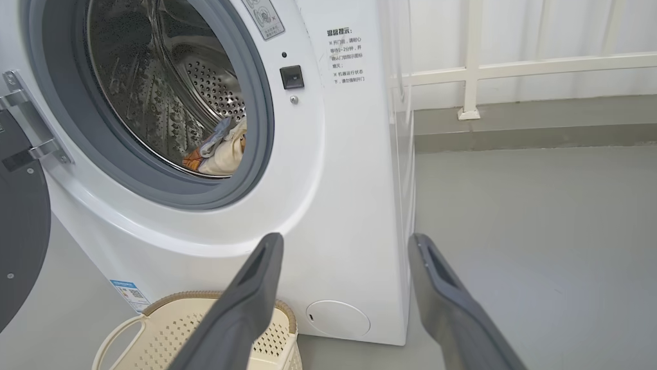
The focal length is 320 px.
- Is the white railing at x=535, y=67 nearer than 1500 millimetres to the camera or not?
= Yes
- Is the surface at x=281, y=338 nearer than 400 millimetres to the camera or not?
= No
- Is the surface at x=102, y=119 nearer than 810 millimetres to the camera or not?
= Yes
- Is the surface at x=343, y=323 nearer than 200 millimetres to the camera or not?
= No
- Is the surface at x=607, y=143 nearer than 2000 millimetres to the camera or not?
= Yes
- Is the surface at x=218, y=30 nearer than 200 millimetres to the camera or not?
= No
